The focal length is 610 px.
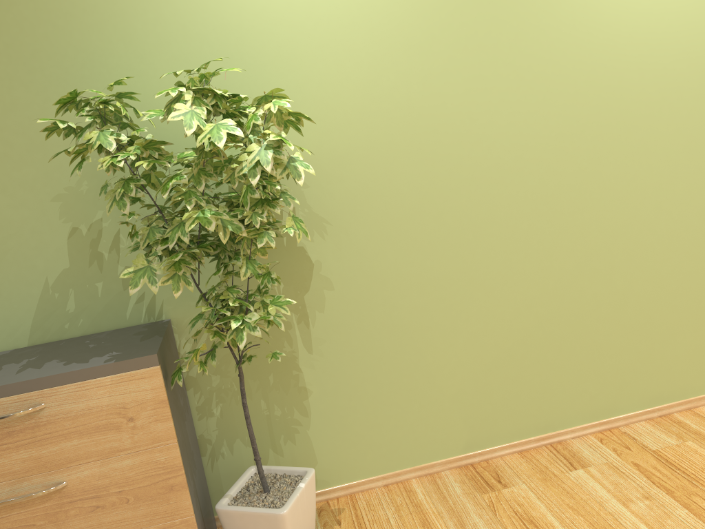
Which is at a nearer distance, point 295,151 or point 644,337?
point 295,151

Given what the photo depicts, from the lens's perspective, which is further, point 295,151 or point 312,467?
point 312,467

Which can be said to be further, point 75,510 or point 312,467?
point 312,467

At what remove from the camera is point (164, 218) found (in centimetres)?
214

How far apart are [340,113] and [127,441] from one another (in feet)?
4.85

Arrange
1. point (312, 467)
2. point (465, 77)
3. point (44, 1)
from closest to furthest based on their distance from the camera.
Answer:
point (44, 1), point (465, 77), point (312, 467)

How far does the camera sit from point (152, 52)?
2.33 m

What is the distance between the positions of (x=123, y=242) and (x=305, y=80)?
3.19 feet

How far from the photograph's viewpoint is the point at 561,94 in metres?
2.67

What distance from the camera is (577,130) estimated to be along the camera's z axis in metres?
2.72

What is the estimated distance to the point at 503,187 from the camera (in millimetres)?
2697

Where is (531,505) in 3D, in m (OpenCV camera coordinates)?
(0.74, 0.99, 2.52)

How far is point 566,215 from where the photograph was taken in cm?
278

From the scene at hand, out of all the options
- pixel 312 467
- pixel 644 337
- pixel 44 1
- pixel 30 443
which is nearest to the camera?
pixel 30 443

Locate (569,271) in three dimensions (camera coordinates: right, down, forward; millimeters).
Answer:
(1003, 30, 2827)

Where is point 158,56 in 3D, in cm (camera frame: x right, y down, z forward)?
(-75, -80, 234)

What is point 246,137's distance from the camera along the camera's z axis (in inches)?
79.1

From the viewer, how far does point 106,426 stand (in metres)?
2.06

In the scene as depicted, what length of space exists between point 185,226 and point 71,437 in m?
0.83

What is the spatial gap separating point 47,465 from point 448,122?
6.55ft

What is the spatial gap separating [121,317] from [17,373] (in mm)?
477

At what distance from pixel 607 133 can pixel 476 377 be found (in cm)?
126

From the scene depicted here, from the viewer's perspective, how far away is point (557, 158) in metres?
2.72
